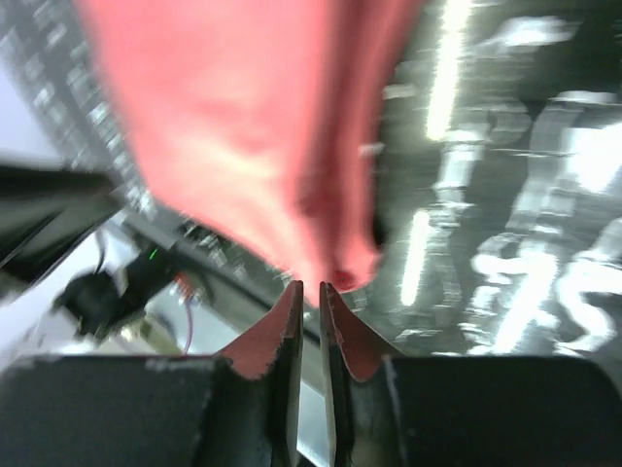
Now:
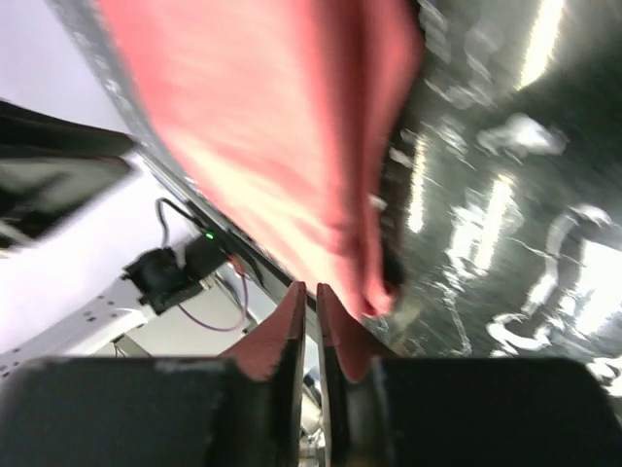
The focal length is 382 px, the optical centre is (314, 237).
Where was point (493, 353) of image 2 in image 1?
[477, 291]
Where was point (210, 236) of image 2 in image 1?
[151, 257]
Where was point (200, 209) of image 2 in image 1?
[139, 228]
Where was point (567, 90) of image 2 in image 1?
out of view
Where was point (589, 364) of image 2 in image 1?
on the gripper
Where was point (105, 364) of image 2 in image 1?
on the gripper
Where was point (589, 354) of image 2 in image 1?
[570, 253]
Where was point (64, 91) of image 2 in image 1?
out of view
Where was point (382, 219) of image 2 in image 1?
[368, 170]
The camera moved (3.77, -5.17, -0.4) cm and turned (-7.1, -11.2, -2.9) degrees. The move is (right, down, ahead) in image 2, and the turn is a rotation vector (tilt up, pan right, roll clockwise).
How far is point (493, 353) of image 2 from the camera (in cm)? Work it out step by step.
Match in image 1: (477, 291)
Lens distortion: small
Corrected for the turn = (477, 291) rotated by (7.1, 11.2, 2.9) degrees = (570, 257)
Disparity in y = 257 - 353 = -96 px
Pixels from centre = 257 - 237 = 20 px
Depth = (focal length * move down - pixels from centre * move ahead) / disparity = (382 * (-5.17) - 20 * (-0.4)) / (-96) = (-1974.94 - (-8)) / (-96) = -1966.94 / (-96) = 20.5 cm
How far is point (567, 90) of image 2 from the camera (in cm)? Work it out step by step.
Match in image 1: out of view, so can't triangulate
Depth by eye: about 9.5 cm
